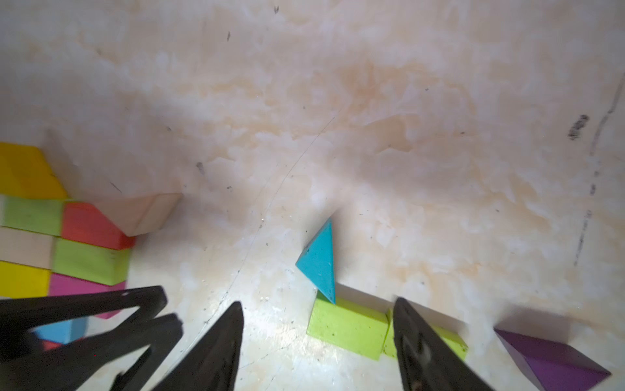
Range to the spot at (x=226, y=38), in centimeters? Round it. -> The depth is 20 cm.
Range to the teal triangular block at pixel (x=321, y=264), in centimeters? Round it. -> The depth is 16 cm.
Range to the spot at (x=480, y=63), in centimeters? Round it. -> The depth is 18 cm.
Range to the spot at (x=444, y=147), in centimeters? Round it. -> The depth is 18 cm.
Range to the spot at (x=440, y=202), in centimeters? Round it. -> The depth is 18 cm.
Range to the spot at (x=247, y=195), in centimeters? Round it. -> The depth is 20 cm.
